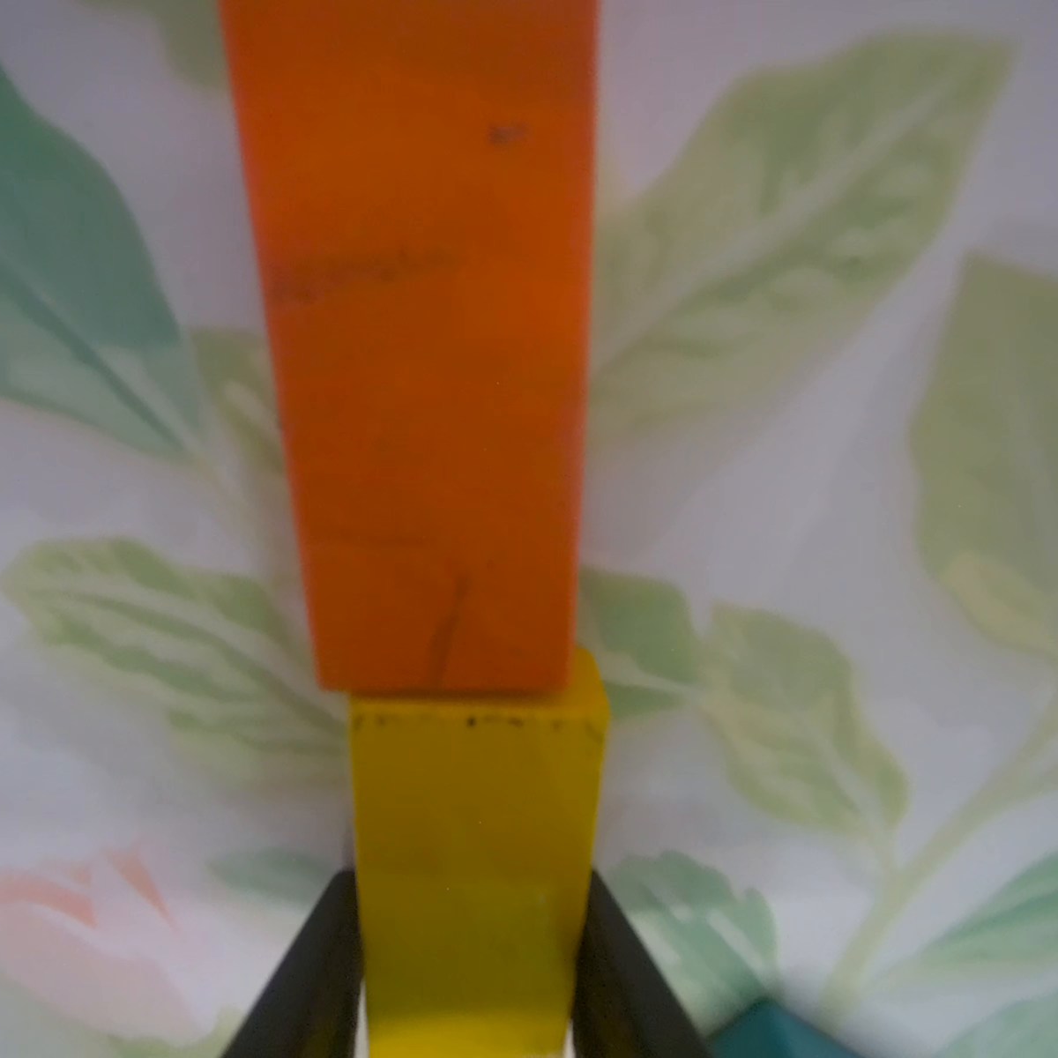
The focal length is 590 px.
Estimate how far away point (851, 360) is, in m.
0.07
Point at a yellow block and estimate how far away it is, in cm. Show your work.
Pixel: (477, 826)
Edges: (356, 852), (592, 852)
Size in the image = 592 − 356 = 236 px
Actual size ≈ 3.0 cm
Depth = focal length × actual size ÷ size in the image = 590 × 3.0 ÷ 236 = 7.5 cm
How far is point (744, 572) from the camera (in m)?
0.08
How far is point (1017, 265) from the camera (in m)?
0.06
